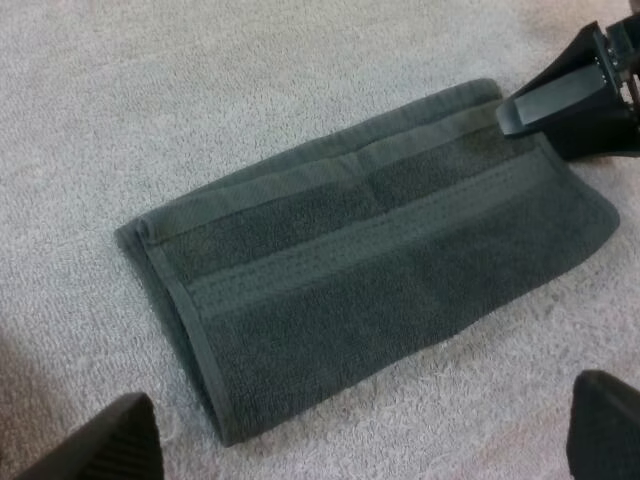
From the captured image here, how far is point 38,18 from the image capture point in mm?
366

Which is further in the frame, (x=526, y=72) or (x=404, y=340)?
(x=526, y=72)

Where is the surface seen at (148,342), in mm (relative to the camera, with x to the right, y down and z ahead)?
(-98, 49, 325)

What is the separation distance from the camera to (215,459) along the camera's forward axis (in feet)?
1.03

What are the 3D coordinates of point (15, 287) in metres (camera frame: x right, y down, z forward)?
(-0.163, 0.019, 0.316)

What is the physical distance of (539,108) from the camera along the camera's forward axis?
1.240 ft

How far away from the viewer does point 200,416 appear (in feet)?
1.05

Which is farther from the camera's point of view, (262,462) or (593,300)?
(593,300)

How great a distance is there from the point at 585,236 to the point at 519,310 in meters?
0.08

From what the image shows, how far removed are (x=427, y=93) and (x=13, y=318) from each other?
0.969ft

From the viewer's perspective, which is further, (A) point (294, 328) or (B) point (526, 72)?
(B) point (526, 72)

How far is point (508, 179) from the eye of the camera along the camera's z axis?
42.4cm

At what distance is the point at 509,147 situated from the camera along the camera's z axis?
17.05 inches

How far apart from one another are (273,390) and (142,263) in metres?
0.10

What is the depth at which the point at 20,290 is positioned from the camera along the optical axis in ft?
1.04

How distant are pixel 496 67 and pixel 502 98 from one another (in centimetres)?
2.7

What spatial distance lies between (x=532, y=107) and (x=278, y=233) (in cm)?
17.6

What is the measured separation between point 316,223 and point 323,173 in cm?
3.5

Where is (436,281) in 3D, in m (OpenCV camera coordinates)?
(0.065, 0.019, 0.384)

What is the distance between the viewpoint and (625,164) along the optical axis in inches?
18.10

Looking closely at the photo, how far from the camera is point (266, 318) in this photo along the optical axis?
0.35m
